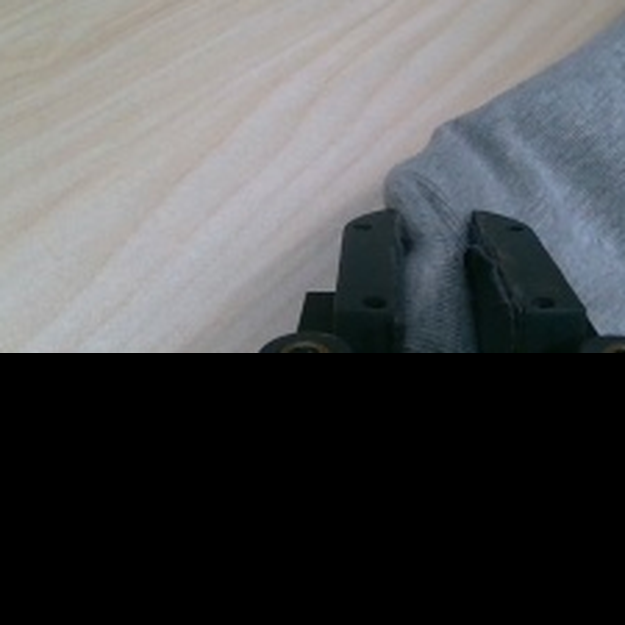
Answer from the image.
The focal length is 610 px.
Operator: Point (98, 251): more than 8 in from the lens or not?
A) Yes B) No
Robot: B
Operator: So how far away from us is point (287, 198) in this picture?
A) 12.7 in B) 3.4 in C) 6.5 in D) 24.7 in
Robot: C
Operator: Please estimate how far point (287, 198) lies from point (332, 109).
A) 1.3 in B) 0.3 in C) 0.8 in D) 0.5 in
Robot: A
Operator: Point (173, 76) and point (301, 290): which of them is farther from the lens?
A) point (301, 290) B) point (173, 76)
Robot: B
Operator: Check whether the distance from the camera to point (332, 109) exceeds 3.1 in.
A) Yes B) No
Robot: A
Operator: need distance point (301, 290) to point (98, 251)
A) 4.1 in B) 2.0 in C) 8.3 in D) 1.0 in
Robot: B
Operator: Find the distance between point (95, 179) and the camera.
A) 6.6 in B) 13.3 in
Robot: A
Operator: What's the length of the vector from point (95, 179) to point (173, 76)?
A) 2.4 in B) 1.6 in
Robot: B
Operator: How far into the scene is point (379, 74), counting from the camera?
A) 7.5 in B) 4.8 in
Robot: A
